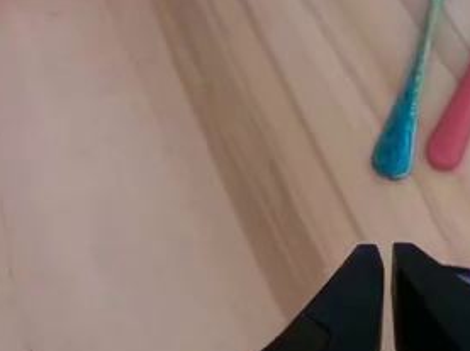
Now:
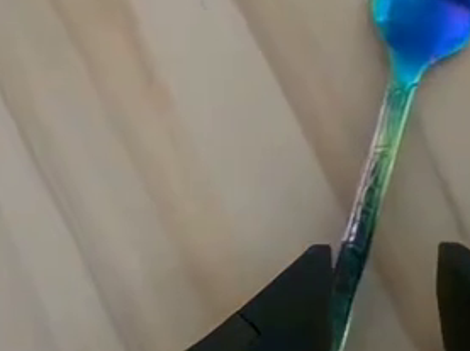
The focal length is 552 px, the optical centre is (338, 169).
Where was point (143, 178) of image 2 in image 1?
[347, 12]
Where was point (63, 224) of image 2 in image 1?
[317, 23]
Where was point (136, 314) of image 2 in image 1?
[346, 52]
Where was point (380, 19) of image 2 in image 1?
out of view
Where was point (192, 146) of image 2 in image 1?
[364, 5]
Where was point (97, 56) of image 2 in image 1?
out of view
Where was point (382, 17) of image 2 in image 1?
out of view
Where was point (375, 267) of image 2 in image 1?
[434, 46]
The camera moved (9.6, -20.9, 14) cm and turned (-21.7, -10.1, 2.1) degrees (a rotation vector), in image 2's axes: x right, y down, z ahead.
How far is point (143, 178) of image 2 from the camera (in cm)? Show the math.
In image 1: (347, 12)
Lens distortion: small
With the camera's turn undone = (347, 12) rotated by (21.7, 10.1, -2.1) degrees = (448, -265)
Parallax in y = -265 − 178 = -443 px
Pixels from centre = -265 − 169 = -434 px
Depth = (focal length × move down − pixels from centre × move ahead) / parallax = (552 × (-20.9) − (-434) × 14) / (-443) = (-11536.8 − (-6076)) / (-443) = -5460.8 / (-443) = 12.3 cm
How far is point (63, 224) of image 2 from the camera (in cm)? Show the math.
In image 1: (317, 23)
Lens distortion: small
With the camera's turn undone = (317, 23) rotated by (21.7, 10.1, -2.1) degrees = (411, -244)
Parallax in y = -244 − 224 = -468 px
Pixels from centre = -244 − 169 = -413 px
Depth = (focal length × move down − pixels from centre × move ahead) / parallax = (552 × (-20.9) − (-413) × 14) / (-468) = (-11536.8 − (-5782)) / (-468) = -5754.8 / (-468) = 12.3 cm
